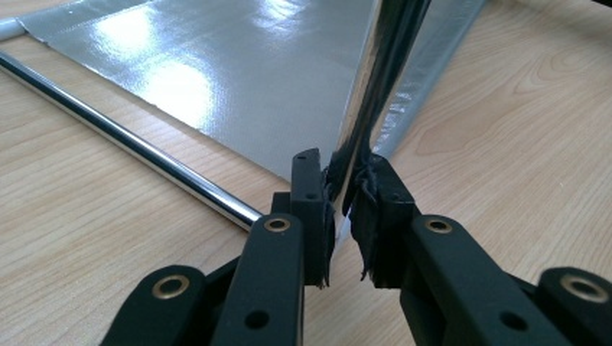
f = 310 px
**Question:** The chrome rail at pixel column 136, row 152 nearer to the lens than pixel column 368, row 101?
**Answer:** no

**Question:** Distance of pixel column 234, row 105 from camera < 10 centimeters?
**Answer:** no

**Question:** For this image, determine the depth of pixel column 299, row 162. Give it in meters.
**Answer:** 0.098 meters

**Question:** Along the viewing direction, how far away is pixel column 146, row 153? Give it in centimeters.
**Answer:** 15.8 centimeters

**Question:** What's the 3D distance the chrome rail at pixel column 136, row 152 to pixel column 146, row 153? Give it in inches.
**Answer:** 0.2 inches

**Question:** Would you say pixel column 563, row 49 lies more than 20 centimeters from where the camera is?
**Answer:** yes

